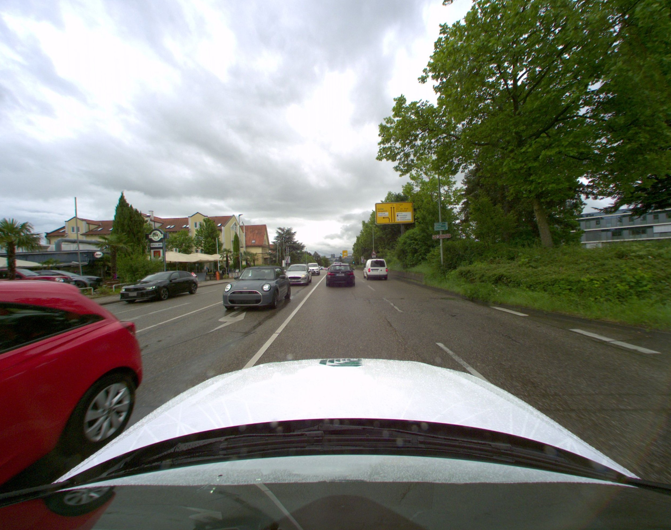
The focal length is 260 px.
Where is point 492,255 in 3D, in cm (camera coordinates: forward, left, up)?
(1266, -768, 45)

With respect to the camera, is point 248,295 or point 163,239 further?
point 163,239

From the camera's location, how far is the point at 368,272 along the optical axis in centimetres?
2154

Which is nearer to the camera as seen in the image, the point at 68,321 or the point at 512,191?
the point at 68,321

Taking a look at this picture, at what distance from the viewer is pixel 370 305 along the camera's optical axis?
8886 millimetres

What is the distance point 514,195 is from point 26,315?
46.5ft

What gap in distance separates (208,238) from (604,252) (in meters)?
54.6

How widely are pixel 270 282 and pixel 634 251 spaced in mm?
10557

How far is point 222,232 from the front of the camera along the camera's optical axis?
58356 mm

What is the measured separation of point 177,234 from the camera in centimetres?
5381

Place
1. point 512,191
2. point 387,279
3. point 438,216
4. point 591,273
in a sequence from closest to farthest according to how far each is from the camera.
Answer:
point 591,273 < point 512,191 < point 438,216 < point 387,279

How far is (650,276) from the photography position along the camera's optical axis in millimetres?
6175

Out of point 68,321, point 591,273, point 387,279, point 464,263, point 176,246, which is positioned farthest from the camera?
point 176,246

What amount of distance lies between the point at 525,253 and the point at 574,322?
457 cm

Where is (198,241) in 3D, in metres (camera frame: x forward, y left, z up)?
(51.32, 26.96, 4.49)

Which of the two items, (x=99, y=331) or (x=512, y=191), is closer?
(x=99, y=331)

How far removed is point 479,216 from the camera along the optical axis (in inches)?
572

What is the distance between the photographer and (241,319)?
699cm

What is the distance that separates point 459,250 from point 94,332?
50.8 ft

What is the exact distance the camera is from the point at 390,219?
24676mm

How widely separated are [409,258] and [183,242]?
153 feet

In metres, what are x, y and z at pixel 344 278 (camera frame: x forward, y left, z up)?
(15.36, -0.52, -0.78)

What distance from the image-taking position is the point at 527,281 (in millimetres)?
8584
